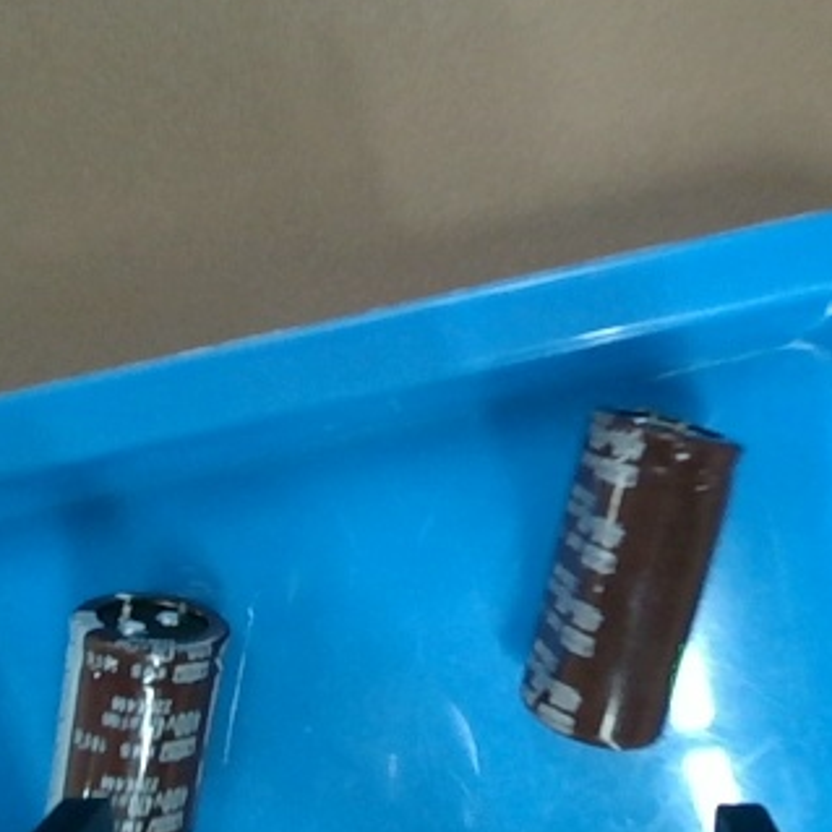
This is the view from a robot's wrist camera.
Okay, and how long is the dark cylindrical capacitor @ <653, 478>? Answer: 6.2 centimeters.
Depth of the dark cylindrical capacitor @ <653, 478> from the viewer? Answer: 18.1 centimeters.
the dark cylindrical capacitor @ <653, 478> broader than 6 centimeters Answer: No.
